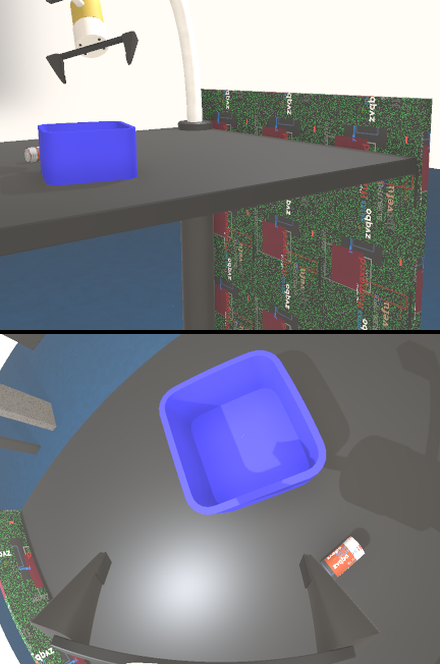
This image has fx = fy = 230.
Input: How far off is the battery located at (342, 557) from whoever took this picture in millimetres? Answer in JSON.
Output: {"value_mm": 212}
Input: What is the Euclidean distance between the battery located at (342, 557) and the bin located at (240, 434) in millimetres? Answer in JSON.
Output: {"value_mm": 183}
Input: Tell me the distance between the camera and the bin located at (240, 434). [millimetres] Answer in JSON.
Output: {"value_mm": 267}
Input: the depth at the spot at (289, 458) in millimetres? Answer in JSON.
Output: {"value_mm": 251}
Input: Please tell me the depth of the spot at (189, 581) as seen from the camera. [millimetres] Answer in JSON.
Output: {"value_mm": 284}
